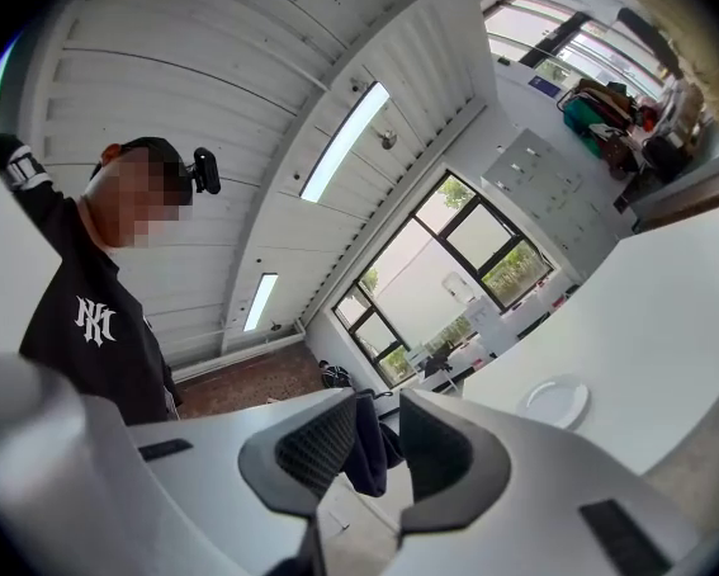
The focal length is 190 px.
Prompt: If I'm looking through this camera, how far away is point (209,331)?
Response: Approx. 264.1 cm.

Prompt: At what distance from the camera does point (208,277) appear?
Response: Approx. 201.4 cm.

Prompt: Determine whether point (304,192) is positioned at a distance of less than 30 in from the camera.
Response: Nope.

